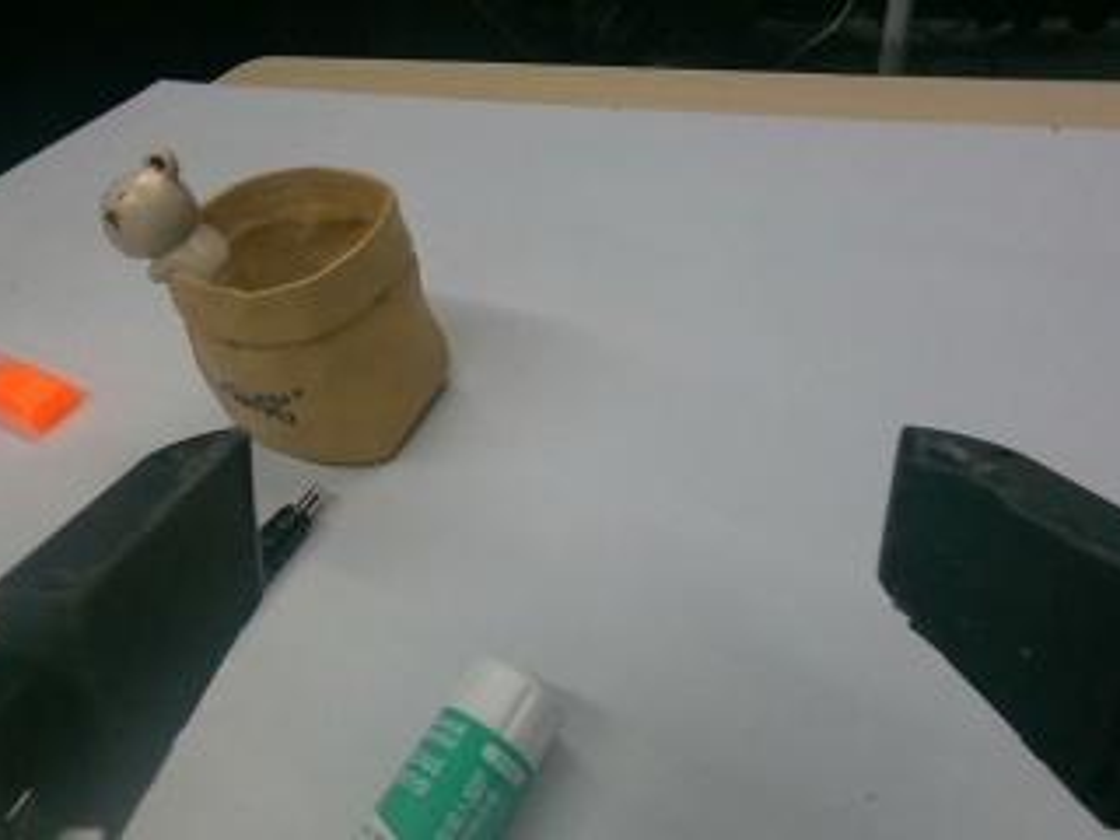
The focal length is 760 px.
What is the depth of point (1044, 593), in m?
0.070
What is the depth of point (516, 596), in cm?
21.3
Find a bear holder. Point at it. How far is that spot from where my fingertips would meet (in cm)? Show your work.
Where the fingertips would meet: at (559, 463), depth ≈ 11.2 cm
Bear holder: at (285, 264), depth ≈ 27.2 cm
Ahead = object depth − fingertip depth = 27.2 − 11.2 = 16.0 cm
Right of the fingertips ≈ -8.5 cm
Down from the fingertips ≈ -6.2 cm
Total distance = √(ahead² + right² + down²) = √(16.0² + (-8.5)² + (-6.2)²) = 19.1 cm
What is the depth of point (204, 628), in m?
0.079
